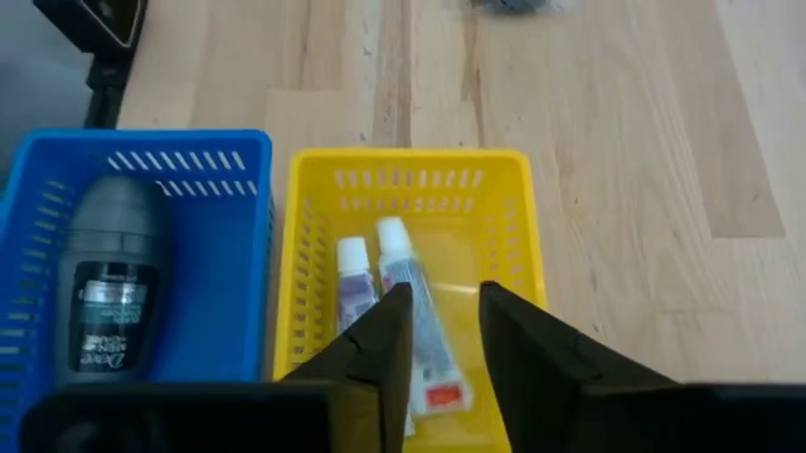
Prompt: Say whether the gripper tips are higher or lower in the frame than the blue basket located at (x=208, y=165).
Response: lower

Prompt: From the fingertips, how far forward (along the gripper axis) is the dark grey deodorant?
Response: 72 millimeters

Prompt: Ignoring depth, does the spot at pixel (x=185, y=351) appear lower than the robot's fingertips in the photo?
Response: yes

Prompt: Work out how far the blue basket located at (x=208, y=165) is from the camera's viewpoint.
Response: 206 millimeters

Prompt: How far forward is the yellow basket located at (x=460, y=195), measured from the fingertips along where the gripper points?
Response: 116 millimeters

